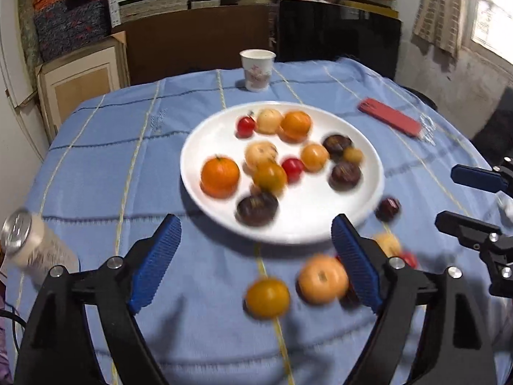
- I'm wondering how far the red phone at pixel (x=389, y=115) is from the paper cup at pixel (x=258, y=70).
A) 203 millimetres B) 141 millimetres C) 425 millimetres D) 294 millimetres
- D) 294 millimetres
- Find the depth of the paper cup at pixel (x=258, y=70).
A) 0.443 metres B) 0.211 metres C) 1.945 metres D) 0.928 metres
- A) 0.443 metres
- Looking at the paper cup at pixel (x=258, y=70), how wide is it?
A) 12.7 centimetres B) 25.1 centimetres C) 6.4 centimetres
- C) 6.4 centimetres
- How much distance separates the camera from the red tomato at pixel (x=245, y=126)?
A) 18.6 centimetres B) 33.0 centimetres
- B) 33.0 centimetres
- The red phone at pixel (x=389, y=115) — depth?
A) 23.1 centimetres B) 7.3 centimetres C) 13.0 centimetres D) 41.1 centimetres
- D) 41.1 centimetres
